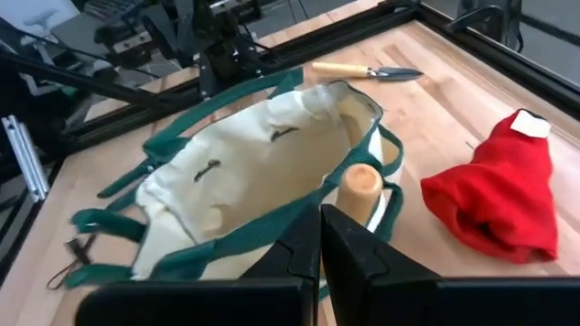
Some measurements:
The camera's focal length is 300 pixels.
**In this image, which is closer: the surface at (230, 211) or the surface at (7, 266)?**
surface at (230, 211)

**From the camera, how far is the surface at (90, 217) (centimetres)?**
16.2

**Has the surface at (234, 93) got more than 12 cm of space between it and the camera?**
yep

**What distance separates the surface at (537, 16) from the camera (centimetres)?**
174.3

**ok so the surface at (555, 193) and the surface at (104, 253), which one is further away from the camera in this shot**
surface at (104, 253)

**What distance separates the surface at (230, 211) from the surface at (555, 193) (centimetres)?**
30.8

**How long would a straight line from the surface at (7, 266) to the surface at (90, 217) be (centimetres)?**
40.6

